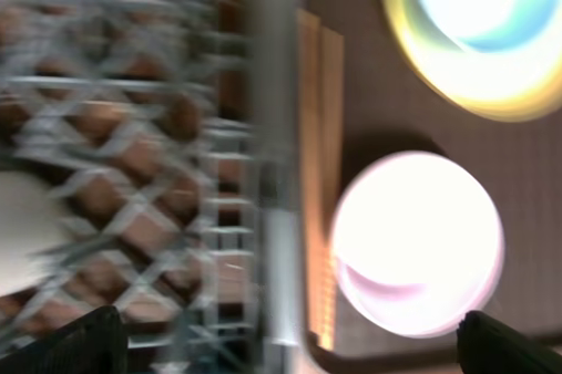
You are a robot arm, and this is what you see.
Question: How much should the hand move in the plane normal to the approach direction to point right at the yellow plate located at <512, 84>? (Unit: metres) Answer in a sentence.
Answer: The in-plane displacement from the gripper axis to the yellow plate located at <512, 84> amounts to 0.187m to the right and 0.027m up.

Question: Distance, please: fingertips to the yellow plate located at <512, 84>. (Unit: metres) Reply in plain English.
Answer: Straight-line range from the fingertips to the yellow plate located at <512, 84>: 0.309m.

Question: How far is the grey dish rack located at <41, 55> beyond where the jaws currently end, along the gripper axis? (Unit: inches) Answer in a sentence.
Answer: Along where the gripper points, the separation between its tips and the grey dish rack located at <41, 55> is 6.9in.

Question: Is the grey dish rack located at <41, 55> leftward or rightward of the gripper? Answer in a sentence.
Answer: Relative to my fingers, the grey dish rack located at <41, 55> is on my left.

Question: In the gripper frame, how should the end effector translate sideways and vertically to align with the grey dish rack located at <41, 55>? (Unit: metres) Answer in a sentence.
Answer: Aligning the claw with the grey dish rack located at <41, 55> in the gripper's own frame takes 0.160m to the left and 0.055m up.

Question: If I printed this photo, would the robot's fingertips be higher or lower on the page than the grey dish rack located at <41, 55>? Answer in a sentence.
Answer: In the photo, the robot's fingertips appear lower than the grey dish rack located at <41, 55>.

